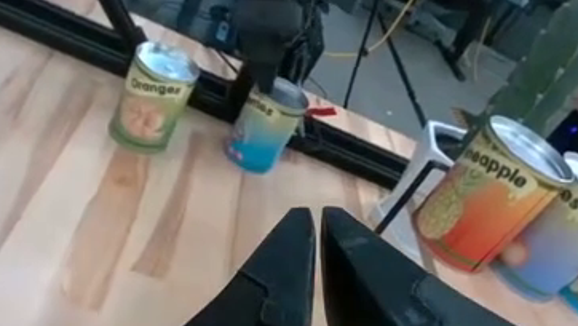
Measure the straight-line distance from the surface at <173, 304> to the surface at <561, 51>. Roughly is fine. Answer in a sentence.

They're about 44 centimetres apart.

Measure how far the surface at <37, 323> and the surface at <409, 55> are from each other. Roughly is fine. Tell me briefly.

Just about 410 centimetres.

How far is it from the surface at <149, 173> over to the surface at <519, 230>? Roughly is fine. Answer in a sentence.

I get 35 centimetres.

